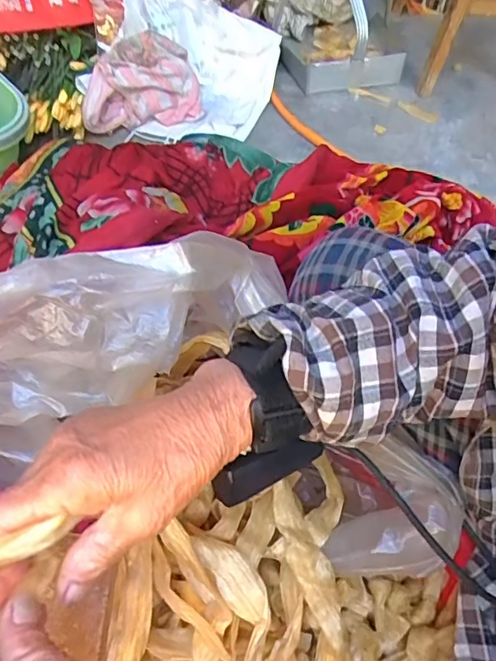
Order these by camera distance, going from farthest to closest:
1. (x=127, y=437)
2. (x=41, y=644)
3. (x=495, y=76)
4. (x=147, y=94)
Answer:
1. (x=495, y=76)
2. (x=147, y=94)
3. (x=127, y=437)
4. (x=41, y=644)

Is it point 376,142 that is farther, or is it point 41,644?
point 376,142

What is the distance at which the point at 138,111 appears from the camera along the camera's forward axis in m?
1.024

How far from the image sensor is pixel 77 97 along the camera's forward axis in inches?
40.13

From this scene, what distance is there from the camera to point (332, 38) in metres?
1.225

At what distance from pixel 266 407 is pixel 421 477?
6.34 inches

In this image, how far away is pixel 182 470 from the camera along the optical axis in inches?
9.77

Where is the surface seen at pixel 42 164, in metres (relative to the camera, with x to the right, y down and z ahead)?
(-0.292, -0.236, 0.735)

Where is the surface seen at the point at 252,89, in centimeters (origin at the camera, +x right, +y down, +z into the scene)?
(0.9, -51.0, 109.4)

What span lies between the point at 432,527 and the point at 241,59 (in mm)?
1066

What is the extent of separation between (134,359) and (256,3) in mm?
1165

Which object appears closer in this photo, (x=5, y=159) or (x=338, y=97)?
(x=5, y=159)

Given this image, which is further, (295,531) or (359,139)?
(359,139)

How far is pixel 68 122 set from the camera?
3.357 feet

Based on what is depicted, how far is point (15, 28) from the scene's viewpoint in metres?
0.977

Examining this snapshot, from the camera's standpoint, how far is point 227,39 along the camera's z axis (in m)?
1.097

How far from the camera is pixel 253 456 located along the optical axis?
0.295 meters

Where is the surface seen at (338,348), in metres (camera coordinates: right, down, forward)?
(0.046, 0.009, 0.262)

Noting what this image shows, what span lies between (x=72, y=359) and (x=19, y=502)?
0.101m

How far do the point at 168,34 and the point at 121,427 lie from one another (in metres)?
1.041

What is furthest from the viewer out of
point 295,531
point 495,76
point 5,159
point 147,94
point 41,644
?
point 495,76

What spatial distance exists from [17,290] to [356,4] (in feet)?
3.643

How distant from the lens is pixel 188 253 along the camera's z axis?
0.325 meters
